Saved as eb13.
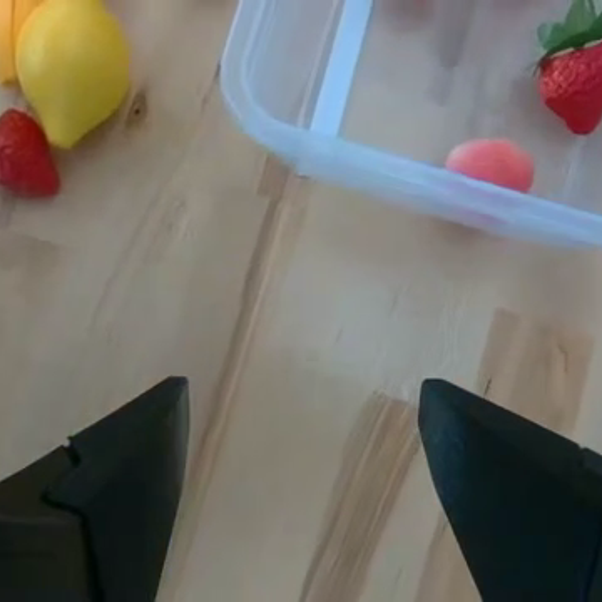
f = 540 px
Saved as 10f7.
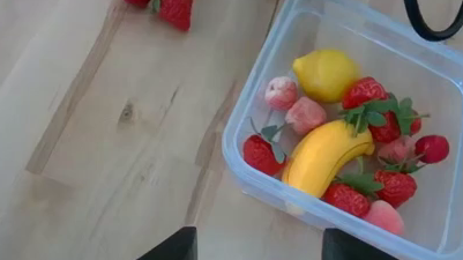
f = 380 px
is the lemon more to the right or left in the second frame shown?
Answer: Right.
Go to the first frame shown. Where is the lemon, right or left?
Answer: Left.
